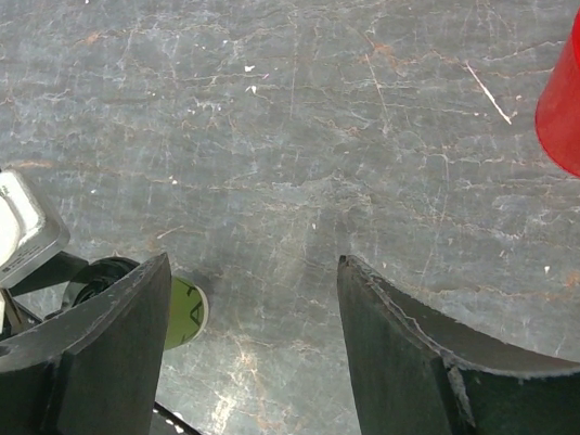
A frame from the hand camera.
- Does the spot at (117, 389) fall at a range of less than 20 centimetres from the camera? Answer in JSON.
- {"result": true}
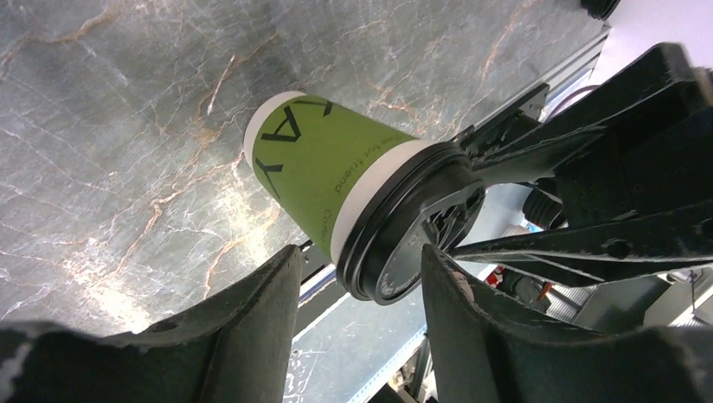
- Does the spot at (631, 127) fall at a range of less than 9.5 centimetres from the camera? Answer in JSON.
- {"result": false}
